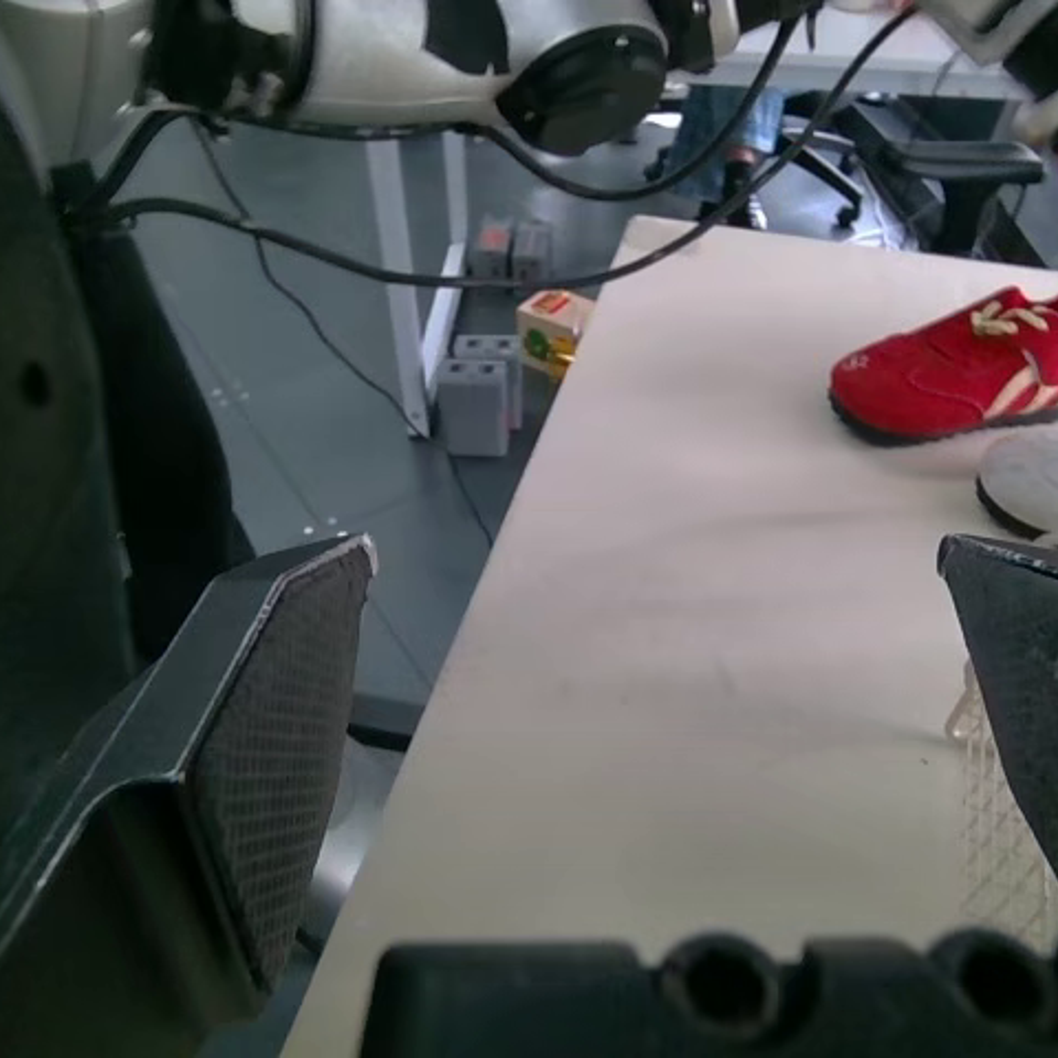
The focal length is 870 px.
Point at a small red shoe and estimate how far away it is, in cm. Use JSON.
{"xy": [1010, 362], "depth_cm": 46.9}
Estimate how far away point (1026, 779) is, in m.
0.084
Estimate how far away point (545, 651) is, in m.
0.381
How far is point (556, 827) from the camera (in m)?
0.322
